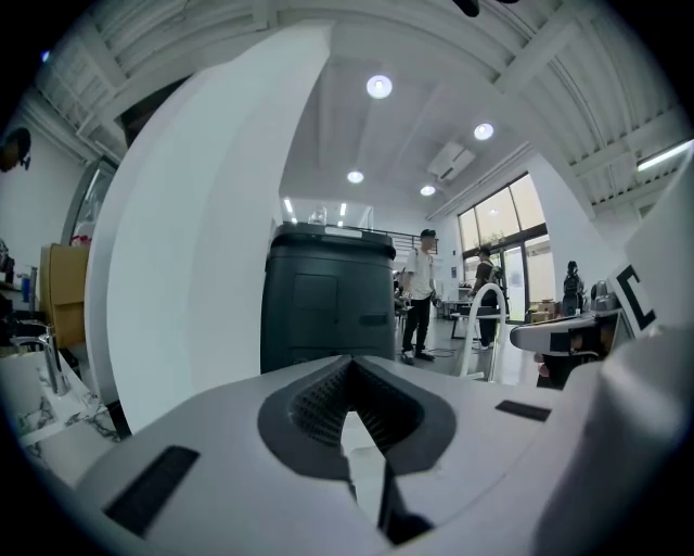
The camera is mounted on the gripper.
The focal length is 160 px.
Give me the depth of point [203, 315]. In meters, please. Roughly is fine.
Approx. 0.16 m.
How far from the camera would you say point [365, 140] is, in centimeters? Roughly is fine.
Approx. 408 cm.
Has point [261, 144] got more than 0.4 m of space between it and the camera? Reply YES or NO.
NO.
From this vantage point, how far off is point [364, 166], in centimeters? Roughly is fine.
Approx. 501 cm.
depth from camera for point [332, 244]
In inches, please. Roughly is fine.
Approx. 22 in.
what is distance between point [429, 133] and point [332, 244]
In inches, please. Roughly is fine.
Approx. 212 in.
